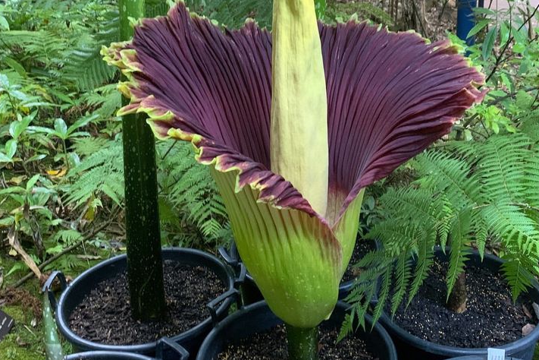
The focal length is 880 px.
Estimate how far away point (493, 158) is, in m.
2.673
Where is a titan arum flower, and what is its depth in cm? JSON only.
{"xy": [295, 122], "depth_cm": 222.8}
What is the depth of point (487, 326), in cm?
281.8
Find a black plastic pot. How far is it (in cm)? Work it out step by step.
Position in the image: (119, 267)
Edges: (55, 307), (233, 290)
Apparent size = √((233 - 55)² + (307 - 290)²) = 179 px
Actual size ≈ 59.3 cm
Depth = focal length · actual size / apparent size = 880 · 59.3 / 179 = 291.5 cm
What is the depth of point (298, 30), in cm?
216.7
